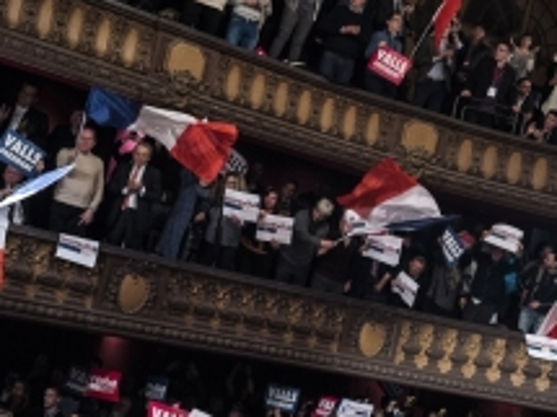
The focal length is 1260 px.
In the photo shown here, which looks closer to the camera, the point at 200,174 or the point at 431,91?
the point at 200,174

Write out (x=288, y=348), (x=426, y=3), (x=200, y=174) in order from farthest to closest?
1. (x=426, y=3)
2. (x=288, y=348)
3. (x=200, y=174)

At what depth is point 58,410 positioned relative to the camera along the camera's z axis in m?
12.7

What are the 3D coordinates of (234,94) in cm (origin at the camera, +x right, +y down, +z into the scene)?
(-51, -133, 1504)

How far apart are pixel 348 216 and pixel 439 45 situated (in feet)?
10.4

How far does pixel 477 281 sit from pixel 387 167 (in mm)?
3933

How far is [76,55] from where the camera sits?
13.6m

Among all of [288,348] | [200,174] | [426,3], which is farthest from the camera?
[426,3]

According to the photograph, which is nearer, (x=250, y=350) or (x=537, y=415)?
(x=250, y=350)

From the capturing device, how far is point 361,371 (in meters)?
16.2

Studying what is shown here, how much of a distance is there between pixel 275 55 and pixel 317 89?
700 millimetres

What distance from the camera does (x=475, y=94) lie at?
17.4 metres

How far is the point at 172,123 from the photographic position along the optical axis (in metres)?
12.9

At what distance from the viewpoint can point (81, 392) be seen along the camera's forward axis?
13972 millimetres

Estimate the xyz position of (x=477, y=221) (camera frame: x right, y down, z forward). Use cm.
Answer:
(307, 20, 1930)

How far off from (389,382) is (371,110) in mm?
3607

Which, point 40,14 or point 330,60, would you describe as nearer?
point 40,14

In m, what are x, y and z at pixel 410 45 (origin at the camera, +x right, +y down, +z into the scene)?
(1.83, -2.26, 17.53)

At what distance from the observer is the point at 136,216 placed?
13.9 metres

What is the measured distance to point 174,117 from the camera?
1285 cm

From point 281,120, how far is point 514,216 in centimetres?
528

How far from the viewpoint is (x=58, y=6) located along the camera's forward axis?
13.4 m

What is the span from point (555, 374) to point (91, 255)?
24.7 feet
